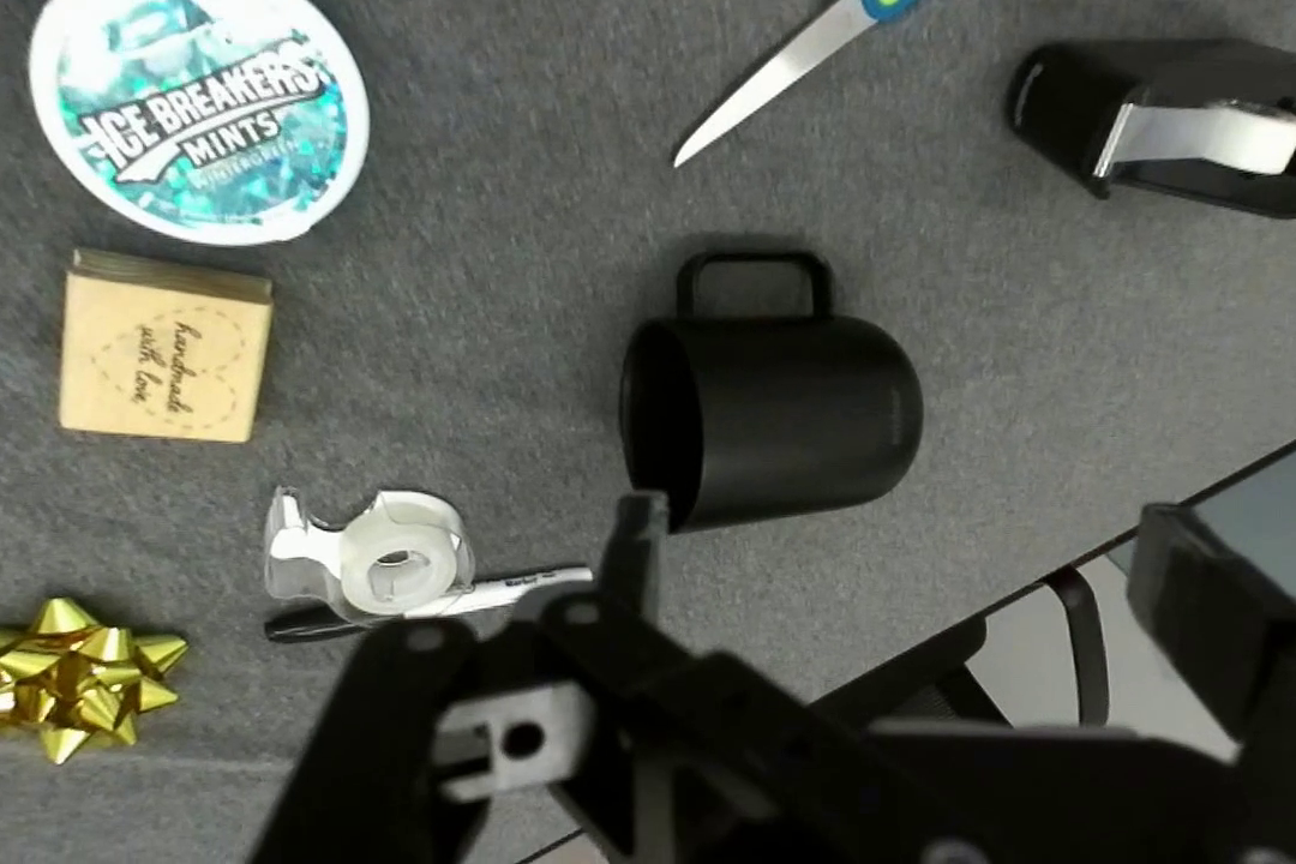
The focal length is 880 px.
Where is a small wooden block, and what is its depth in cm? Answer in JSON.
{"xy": [162, 349], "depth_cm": 26.6}
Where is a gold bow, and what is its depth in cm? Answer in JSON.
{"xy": [73, 677], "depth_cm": 32.2}
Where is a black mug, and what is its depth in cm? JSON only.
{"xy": [804, 413], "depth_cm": 31.9}
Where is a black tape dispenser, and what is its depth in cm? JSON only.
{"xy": [1200, 125], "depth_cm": 33.1}
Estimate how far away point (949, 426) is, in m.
0.48
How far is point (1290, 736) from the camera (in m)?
0.09
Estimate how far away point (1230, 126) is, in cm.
33.8
